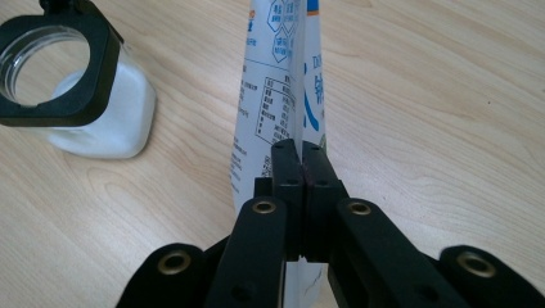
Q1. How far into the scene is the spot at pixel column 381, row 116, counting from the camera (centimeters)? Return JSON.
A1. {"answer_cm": 23.8}

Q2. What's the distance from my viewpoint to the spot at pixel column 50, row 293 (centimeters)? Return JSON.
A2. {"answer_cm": 19.9}

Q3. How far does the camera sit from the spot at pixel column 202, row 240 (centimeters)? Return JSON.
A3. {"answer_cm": 20.9}

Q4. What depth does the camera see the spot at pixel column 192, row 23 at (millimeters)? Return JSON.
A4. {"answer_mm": 274}

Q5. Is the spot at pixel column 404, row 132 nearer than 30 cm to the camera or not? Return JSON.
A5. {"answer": true}

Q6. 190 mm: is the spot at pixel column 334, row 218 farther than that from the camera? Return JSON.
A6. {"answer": false}

